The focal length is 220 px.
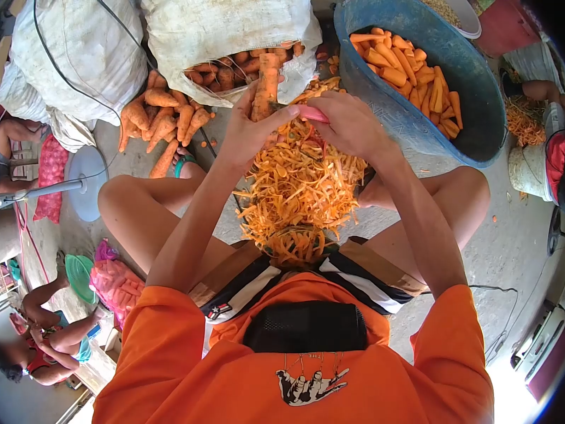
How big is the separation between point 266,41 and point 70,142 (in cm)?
108.0

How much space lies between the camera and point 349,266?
0.42 metres

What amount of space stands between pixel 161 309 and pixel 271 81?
362 millimetres

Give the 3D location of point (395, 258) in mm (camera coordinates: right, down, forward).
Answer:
(209, 85, 357)

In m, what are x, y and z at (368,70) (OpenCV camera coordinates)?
(0.222, -0.351, 0.432)

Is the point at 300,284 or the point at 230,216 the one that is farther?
the point at 230,216

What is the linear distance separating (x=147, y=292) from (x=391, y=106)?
0.75 m

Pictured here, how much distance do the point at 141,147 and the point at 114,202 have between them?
0.66 m

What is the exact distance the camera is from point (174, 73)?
516 mm

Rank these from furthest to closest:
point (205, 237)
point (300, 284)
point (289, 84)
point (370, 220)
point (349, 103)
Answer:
point (370, 220) → point (289, 84) → point (300, 284) → point (205, 237) → point (349, 103)

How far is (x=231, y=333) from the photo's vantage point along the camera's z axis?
1.216ft

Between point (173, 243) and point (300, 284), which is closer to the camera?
point (173, 243)

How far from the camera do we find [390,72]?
1.954 ft

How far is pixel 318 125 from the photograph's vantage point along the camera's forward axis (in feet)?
1.05

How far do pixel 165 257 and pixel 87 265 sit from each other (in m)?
1.11

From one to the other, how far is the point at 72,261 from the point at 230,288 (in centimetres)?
128.6

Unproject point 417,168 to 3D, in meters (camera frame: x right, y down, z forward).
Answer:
(0.562, -0.178, 0.764)

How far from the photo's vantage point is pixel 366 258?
404 mm

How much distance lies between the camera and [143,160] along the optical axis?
79.6cm

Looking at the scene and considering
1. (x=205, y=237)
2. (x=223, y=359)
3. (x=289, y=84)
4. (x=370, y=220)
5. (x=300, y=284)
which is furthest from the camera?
(x=370, y=220)

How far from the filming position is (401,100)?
1.453ft

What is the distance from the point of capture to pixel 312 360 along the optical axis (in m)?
0.23
